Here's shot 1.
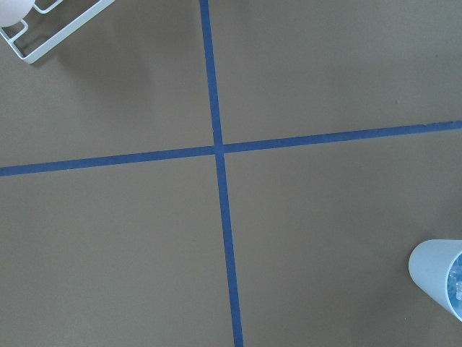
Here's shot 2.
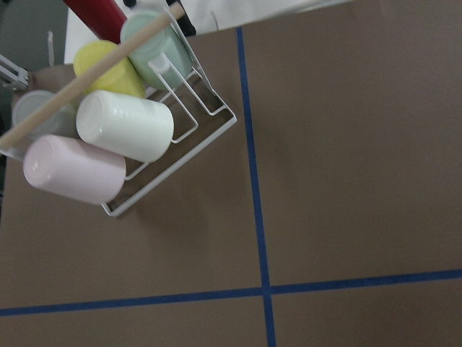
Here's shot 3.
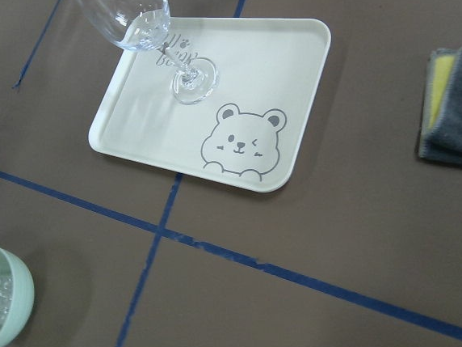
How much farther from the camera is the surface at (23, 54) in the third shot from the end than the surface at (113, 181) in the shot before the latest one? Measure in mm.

51

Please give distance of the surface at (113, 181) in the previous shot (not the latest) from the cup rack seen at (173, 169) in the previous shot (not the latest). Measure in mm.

106

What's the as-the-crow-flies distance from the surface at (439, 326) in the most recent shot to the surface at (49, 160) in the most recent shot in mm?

543

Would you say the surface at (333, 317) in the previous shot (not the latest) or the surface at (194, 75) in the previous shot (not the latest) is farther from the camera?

surface at (194, 75) in the previous shot (not the latest)

